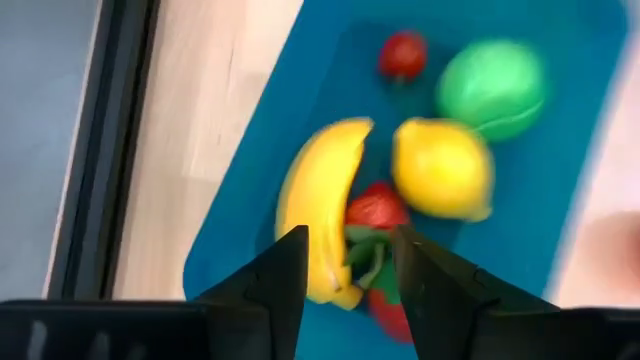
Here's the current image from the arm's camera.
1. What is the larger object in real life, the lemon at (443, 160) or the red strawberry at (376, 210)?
the lemon
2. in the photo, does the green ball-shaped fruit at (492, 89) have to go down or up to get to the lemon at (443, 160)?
down
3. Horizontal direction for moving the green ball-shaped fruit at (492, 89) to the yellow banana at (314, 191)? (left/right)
left
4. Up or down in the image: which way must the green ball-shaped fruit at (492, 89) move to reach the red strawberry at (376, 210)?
down
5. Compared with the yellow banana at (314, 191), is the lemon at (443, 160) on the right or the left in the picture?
right
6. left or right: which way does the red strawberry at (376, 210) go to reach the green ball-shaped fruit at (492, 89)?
right
